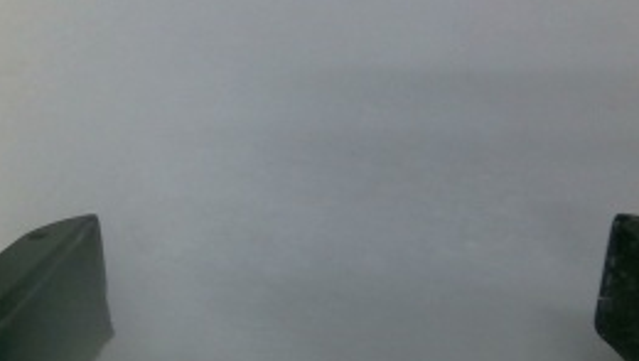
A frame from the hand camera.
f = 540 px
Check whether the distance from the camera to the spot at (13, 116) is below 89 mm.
no
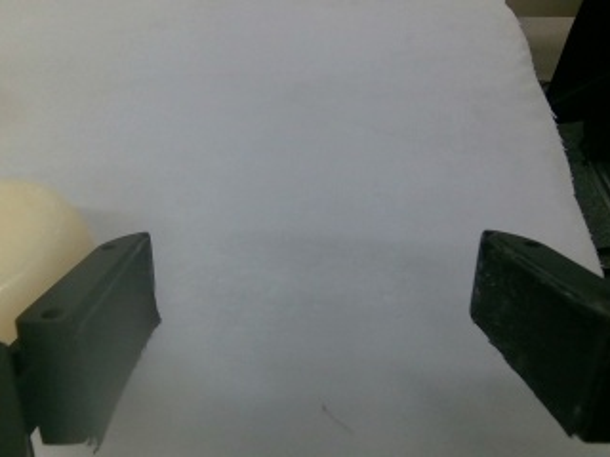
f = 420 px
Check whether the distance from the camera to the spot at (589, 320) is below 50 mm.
no
